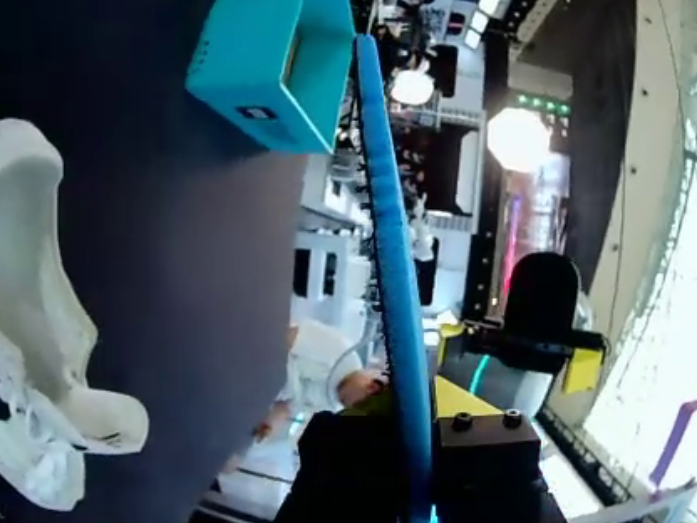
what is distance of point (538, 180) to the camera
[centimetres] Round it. Around 576 centimetres
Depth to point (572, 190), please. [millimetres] Around 5565 millimetres
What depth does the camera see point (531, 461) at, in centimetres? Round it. Around 5 centimetres
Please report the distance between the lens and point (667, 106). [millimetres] Around 3368 millimetres
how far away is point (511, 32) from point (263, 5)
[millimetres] Around 8002 millimetres
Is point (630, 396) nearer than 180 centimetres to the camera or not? No
